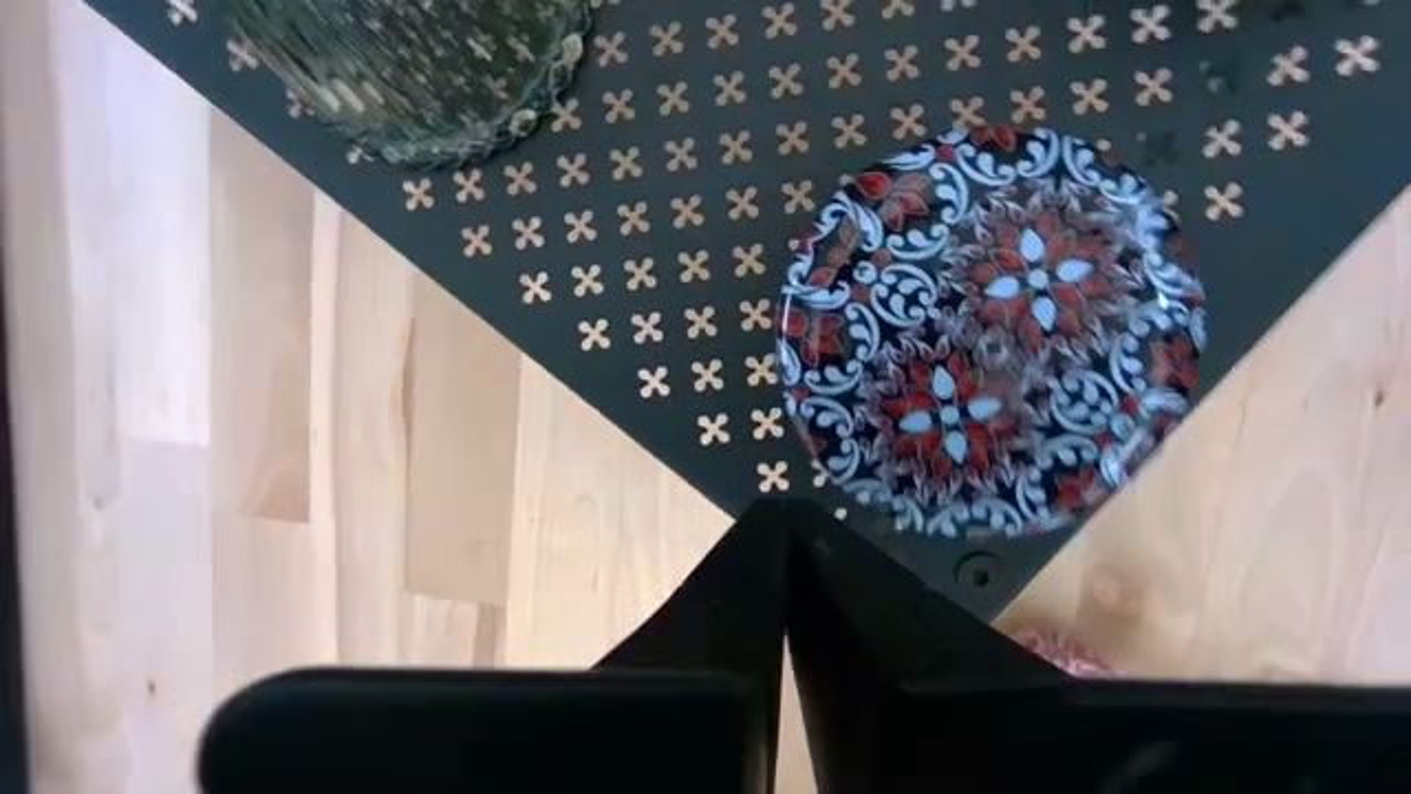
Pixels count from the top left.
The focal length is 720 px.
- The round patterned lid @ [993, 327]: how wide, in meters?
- roughly 0.060 meters
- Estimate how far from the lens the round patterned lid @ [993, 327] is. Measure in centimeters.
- roughly 10.3 centimeters
